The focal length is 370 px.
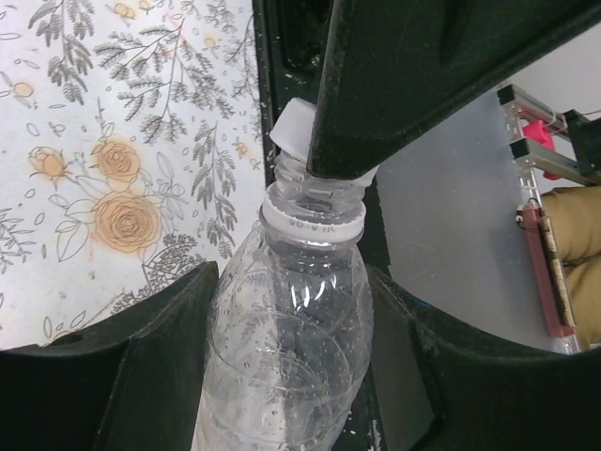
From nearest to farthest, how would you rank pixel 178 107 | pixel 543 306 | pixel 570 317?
pixel 178 107, pixel 570 317, pixel 543 306

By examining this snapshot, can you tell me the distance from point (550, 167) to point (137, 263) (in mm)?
784

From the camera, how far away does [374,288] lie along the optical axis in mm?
128

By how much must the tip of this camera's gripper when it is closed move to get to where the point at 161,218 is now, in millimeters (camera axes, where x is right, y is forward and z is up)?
(-87, 100, 25)

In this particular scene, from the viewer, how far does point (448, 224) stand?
464mm

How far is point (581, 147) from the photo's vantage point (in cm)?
75.3

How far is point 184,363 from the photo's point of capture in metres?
0.106

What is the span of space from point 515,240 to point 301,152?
58.7cm

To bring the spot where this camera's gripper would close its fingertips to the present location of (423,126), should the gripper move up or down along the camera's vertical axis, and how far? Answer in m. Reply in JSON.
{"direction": "up", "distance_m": 0.041}

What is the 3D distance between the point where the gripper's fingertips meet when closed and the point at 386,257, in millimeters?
246

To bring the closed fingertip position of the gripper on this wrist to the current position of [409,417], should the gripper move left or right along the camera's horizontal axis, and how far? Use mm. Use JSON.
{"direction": "right", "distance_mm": 30}

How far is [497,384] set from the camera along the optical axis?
5.2cm

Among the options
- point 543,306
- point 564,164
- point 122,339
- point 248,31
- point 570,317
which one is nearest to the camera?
point 122,339

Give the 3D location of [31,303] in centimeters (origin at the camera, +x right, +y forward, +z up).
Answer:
(-14.1, 19.6, -4.0)

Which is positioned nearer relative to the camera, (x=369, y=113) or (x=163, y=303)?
(x=369, y=113)

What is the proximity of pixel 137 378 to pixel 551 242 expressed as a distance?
65.1 centimetres

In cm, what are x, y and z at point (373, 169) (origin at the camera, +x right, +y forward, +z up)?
(2.1, 9.6, 1.5)

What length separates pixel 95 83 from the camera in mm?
244

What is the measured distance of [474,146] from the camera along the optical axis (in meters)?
0.565

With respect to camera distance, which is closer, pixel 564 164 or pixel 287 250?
pixel 287 250

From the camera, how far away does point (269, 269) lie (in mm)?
109

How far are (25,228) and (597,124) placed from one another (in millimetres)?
991

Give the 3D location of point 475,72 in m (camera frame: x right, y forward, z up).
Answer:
(0.037, 0.073, 0.031)

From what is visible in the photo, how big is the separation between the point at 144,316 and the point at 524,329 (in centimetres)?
57.4

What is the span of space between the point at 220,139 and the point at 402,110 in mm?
233

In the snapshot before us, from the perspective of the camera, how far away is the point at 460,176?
1.686ft
